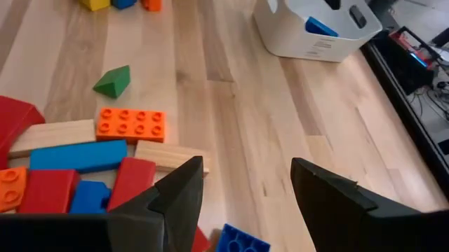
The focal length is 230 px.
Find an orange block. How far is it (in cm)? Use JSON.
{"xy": [133, 125], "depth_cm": 22.8}
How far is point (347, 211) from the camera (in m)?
0.063
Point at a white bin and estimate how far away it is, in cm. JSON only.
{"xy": [281, 15], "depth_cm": 33.5}
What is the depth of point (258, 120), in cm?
30.8
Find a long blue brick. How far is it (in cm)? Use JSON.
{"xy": [92, 157], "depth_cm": 20.6}
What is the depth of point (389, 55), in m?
1.797
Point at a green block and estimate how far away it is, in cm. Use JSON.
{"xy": [111, 85], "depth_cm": 24.2}
